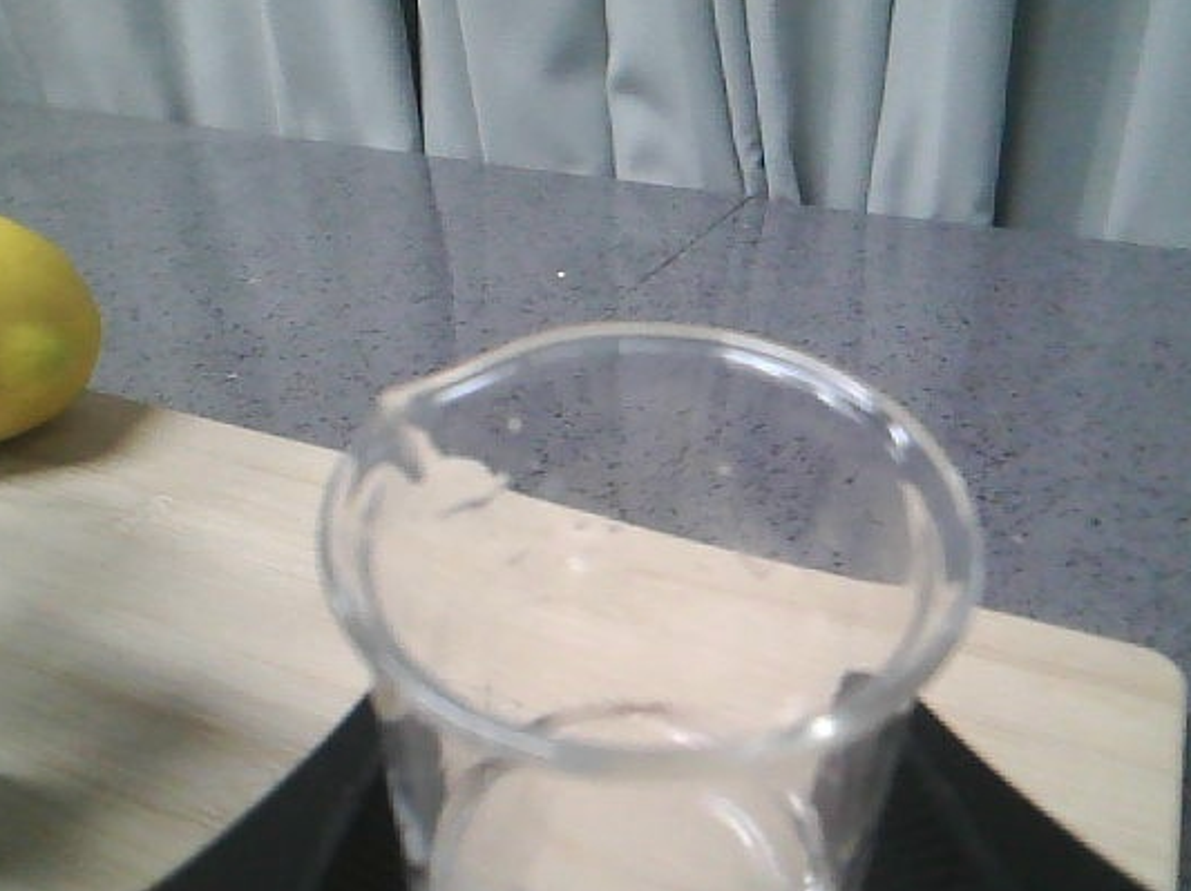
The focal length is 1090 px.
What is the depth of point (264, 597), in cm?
24.8
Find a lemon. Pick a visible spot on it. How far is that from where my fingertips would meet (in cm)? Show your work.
Where the fingertips would meet: at (651, 756), depth: about 11.7 cm
Lemon: at (14, 313), depth: about 27.6 cm
Ahead = object depth - fingertip depth = 27.6 - 11.7 = 15.9 cm
Right of the fingertips: about -15.8 cm
Down from the fingertips: about -6.8 cm
Total distance = sqrt(ahead^2 + right^2 + down^2) = sqrt(15.9^2 + (-15.8)^2 + (-6.8)^2) = 23.4 cm
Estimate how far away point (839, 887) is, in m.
0.104
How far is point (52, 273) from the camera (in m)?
0.288
